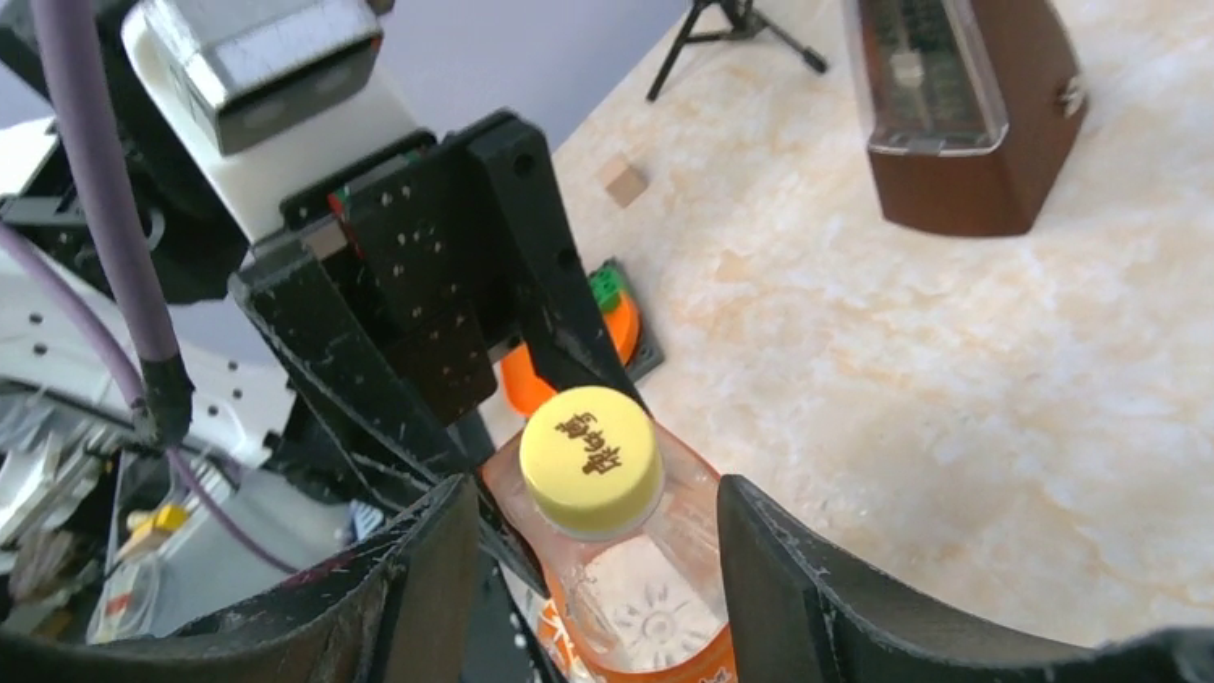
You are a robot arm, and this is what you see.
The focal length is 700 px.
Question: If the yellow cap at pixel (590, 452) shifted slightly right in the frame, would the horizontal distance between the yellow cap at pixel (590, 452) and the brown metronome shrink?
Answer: yes

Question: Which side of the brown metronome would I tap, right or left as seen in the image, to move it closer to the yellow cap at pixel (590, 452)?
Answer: right

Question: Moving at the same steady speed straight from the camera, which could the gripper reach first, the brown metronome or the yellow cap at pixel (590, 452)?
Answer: the yellow cap

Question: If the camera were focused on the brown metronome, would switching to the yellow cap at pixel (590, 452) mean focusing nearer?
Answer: yes

